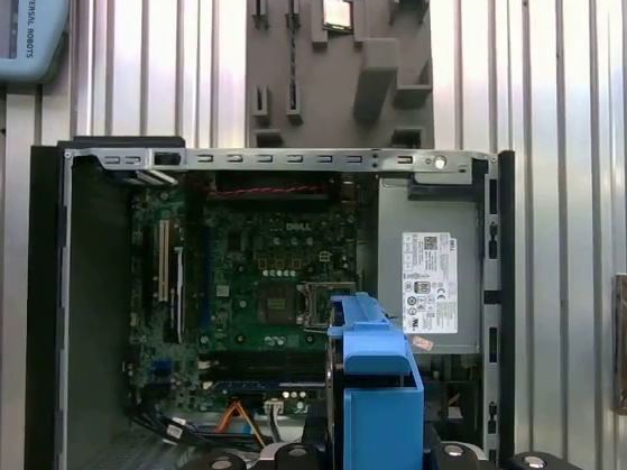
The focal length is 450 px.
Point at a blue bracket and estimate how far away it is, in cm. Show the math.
Pixel: (381, 416)
Opposite edges: (344, 396), (422, 388)
Apparent size = sqrt((422 - 344)^2 + (396 - 388)^2) = 78 px
Actual size: about 2.0 cm
Distance from the camera = focal length * actual size / apparent size = 450 * 2.0 / 78 = 11.5 cm
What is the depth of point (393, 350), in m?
0.116
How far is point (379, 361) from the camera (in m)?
0.114
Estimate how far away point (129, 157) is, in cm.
32.6
